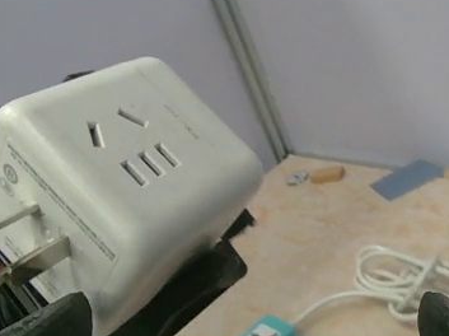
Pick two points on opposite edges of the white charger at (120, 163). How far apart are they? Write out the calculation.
Actual size: about 6.9 cm
Edge pixels: (16, 263), (193, 93)
Size in the image = sqrt((193 - 16)^2 + (263 - 93)^2) = 245 px
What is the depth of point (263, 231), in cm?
82.0
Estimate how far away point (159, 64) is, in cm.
16.7
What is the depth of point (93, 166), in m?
0.14
